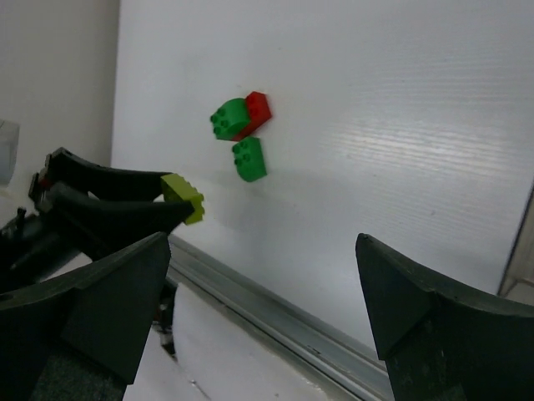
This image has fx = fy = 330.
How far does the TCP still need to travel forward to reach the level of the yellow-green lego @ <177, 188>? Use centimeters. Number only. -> 14.8
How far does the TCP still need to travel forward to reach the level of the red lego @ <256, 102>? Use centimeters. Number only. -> 24.4
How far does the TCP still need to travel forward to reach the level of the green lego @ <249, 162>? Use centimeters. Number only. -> 19.9
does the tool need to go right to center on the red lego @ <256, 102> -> nope
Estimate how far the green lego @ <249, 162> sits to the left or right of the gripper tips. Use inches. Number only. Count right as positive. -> -1.0
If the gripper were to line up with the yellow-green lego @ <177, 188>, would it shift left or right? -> left
